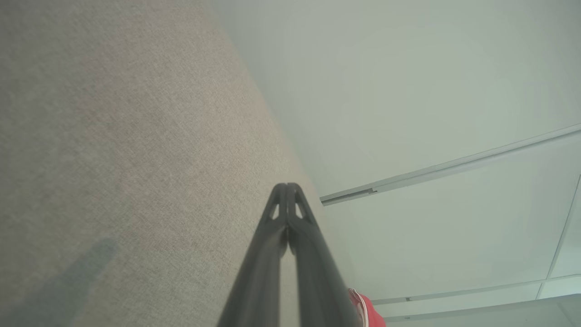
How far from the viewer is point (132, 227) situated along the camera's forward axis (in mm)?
146

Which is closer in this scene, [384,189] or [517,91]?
[517,91]

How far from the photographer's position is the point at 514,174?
0.781m

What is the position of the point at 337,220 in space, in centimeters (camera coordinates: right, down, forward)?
(22.4, 23.0, 107.6)

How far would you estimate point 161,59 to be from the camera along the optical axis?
205mm

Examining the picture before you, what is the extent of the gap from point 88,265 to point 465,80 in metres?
0.916

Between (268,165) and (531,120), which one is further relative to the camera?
(531,120)

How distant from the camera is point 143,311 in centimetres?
14.2

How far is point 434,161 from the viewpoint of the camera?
0.852m

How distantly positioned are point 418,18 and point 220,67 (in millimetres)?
597

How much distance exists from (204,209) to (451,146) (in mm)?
904

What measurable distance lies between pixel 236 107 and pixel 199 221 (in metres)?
0.175

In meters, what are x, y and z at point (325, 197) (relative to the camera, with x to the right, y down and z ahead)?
(0.156, 0.110, 1.005)

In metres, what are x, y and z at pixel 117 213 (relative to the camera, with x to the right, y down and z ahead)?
(-0.112, 0.026, 0.140)

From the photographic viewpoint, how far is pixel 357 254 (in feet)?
3.951

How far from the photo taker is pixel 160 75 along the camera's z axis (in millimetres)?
197

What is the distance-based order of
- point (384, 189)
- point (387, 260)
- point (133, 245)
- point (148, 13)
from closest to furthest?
point (133, 245) < point (148, 13) < point (384, 189) < point (387, 260)

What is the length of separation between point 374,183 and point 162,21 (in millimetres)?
888

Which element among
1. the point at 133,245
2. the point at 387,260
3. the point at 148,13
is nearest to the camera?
the point at 133,245

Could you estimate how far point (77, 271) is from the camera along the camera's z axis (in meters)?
0.116

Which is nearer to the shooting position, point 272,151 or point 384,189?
point 272,151

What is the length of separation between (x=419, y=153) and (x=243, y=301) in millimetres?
935

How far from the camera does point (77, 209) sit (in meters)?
0.122
